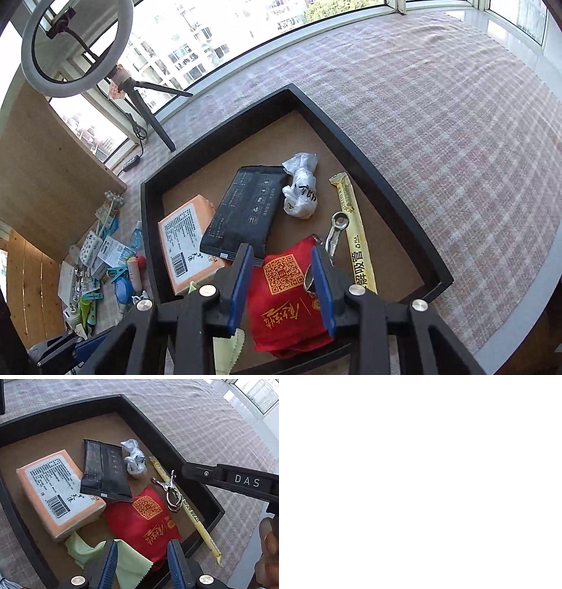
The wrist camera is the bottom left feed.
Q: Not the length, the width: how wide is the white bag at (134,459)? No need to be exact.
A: Around 0.04 m.
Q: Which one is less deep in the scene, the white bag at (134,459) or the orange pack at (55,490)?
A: The orange pack.
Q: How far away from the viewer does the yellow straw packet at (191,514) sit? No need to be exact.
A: Around 0.32 m.
